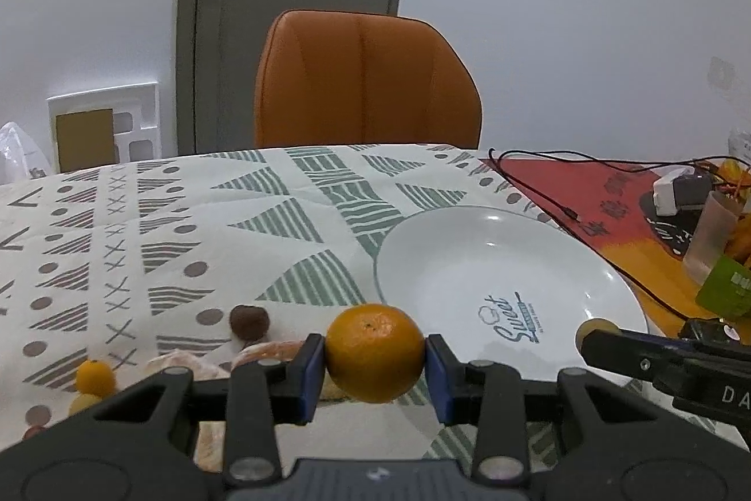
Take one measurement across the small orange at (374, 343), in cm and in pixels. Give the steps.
Physical size ≈ 3.4 cm
Opposite edges: (374, 303), (374, 402)
Size in pixels = 402 - 303 = 99 px
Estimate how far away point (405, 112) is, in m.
0.838
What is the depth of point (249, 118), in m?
1.625
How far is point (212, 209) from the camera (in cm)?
36.4
